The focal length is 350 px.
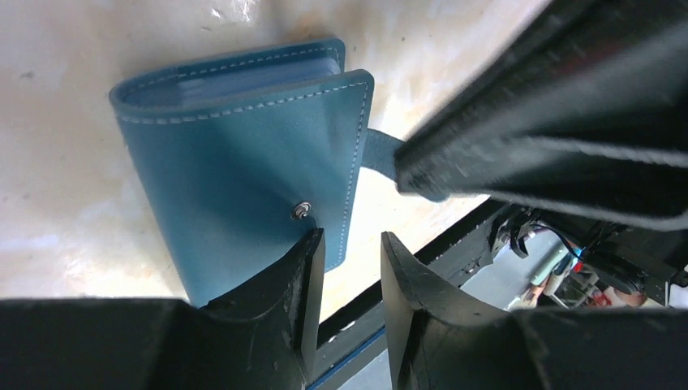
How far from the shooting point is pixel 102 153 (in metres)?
0.103

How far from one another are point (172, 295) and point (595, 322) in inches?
6.42

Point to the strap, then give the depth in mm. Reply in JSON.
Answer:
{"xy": [378, 151], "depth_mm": 145}

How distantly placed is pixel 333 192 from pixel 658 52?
3.95 inches

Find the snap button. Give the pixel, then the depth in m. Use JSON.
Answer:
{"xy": [303, 210], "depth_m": 0.134}

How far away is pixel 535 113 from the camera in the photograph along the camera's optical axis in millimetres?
85

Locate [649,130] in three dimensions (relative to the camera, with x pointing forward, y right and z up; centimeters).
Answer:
(8.6, 7.4, 1.6)

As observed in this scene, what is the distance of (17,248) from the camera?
10.5 cm

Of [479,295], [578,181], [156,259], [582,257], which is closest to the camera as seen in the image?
[578,181]

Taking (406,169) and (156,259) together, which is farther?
(156,259)

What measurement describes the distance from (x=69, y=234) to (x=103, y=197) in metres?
0.016

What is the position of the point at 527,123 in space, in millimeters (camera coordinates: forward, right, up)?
(88, 45, 18)

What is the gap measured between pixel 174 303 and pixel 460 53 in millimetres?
178

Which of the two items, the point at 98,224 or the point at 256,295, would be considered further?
the point at 98,224

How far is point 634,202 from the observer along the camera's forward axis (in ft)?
0.321

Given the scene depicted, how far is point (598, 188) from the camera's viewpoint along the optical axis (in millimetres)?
102

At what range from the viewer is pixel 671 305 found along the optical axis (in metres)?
0.303

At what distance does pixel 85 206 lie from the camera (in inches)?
4.31

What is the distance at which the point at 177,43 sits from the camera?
0.098m
